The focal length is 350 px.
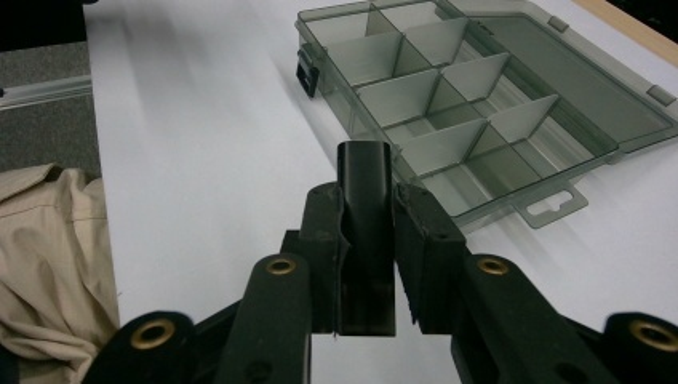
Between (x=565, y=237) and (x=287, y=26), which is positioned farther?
(x=287, y=26)

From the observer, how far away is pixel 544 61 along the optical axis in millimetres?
316

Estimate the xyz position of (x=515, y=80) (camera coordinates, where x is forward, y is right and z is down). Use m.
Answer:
(0.255, 0.131, -0.082)

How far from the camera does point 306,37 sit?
9.87 inches

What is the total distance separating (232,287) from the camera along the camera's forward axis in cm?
18.0

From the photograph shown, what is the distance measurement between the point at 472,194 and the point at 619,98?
187mm

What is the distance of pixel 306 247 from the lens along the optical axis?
0.235ft

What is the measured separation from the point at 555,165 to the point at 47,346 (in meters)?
0.372

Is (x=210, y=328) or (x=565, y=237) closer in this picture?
(x=210, y=328)

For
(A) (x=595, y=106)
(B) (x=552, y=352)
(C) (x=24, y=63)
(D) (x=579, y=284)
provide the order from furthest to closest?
(C) (x=24, y=63), (A) (x=595, y=106), (D) (x=579, y=284), (B) (x=552, y=352)

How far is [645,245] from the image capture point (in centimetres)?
21.5

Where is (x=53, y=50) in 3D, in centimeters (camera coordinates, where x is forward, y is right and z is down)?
(123.9, -102.3, -50.7)

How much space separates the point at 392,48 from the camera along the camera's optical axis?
261 mm

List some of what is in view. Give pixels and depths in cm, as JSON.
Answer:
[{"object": "beige cloth", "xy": [47, 256], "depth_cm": 24.6}]

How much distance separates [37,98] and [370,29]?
4.139 ft

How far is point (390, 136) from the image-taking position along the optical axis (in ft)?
0.813

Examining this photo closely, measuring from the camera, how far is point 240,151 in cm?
23.2

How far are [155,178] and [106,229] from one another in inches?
3.48
